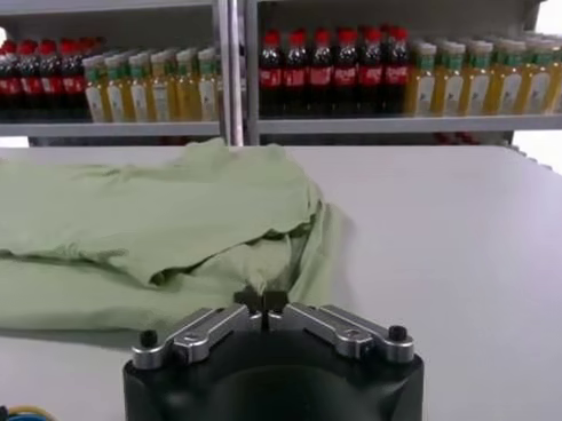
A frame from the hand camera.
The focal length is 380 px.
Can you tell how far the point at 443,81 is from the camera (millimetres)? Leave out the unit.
1078
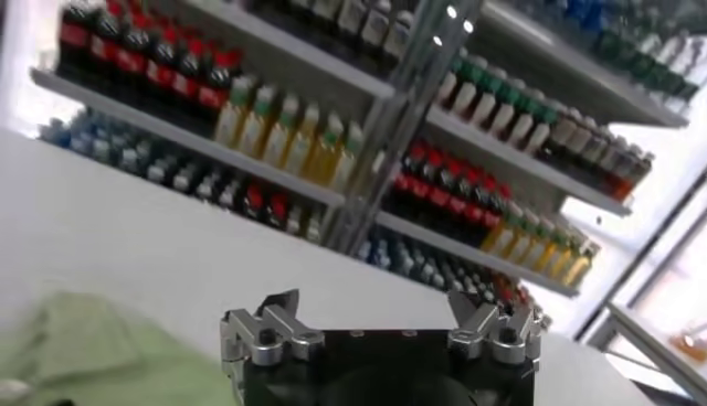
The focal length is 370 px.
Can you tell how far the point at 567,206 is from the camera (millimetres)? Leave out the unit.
1658
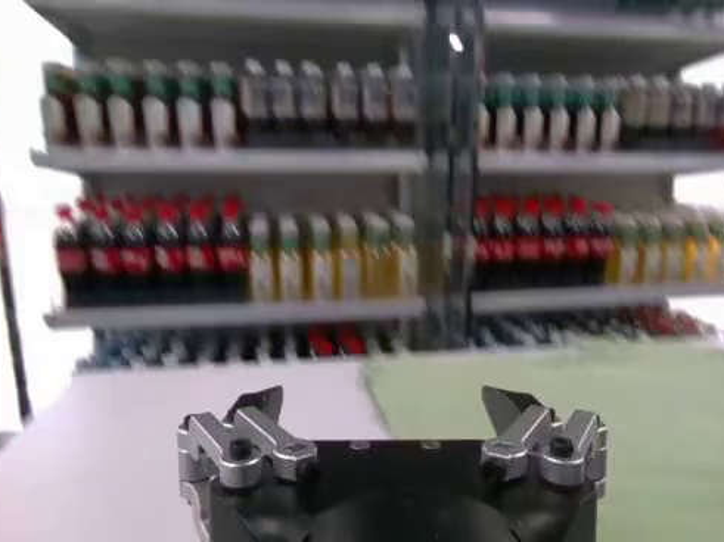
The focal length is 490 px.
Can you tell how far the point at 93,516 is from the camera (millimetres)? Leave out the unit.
313
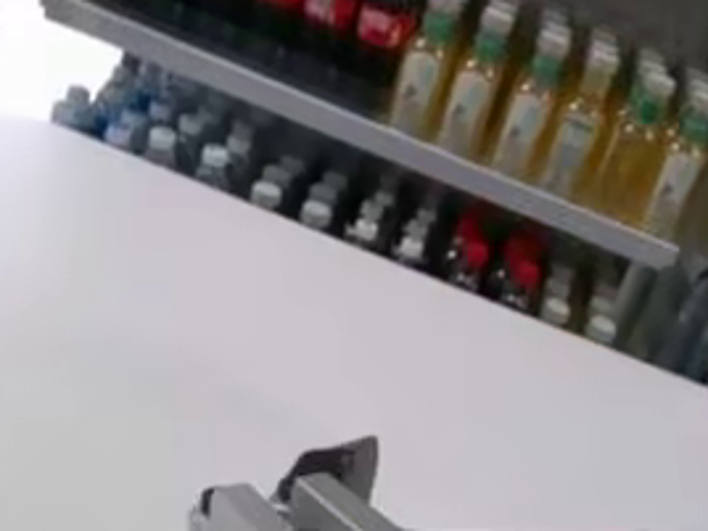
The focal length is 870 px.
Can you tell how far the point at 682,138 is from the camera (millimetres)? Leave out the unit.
1084
